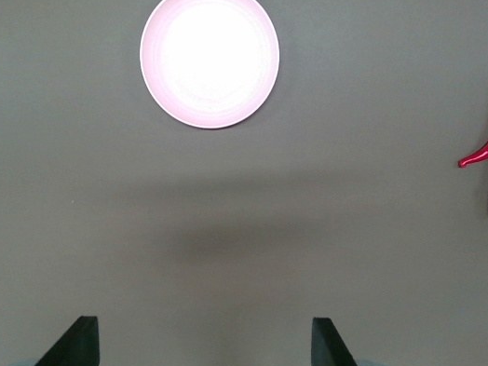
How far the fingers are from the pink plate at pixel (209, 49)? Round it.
about 44 centimetres
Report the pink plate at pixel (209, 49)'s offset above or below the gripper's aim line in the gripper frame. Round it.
up by 23 centimetres
